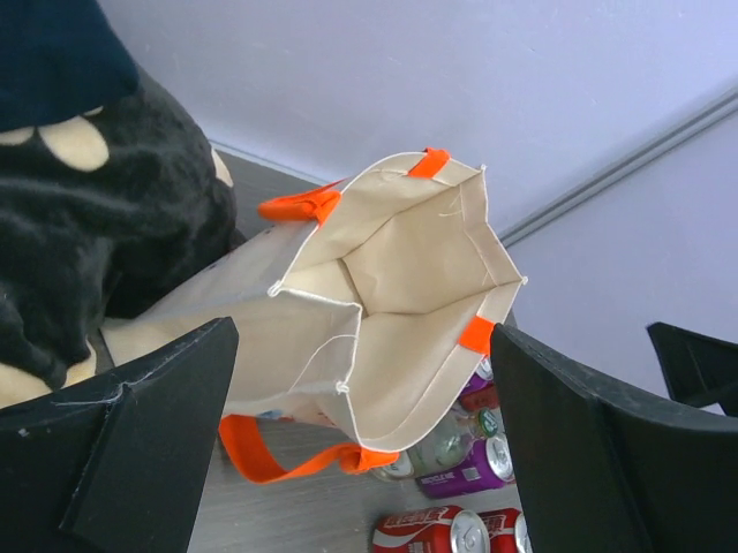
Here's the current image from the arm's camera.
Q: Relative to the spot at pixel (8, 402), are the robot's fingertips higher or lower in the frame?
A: Higher
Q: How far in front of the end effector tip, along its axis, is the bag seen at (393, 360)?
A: 15.4cm
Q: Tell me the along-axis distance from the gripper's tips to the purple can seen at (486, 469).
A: 6.7cm
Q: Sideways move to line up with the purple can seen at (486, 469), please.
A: 12.8cm to the right
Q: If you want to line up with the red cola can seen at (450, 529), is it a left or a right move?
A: Right
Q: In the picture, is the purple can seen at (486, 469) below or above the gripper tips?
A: Below
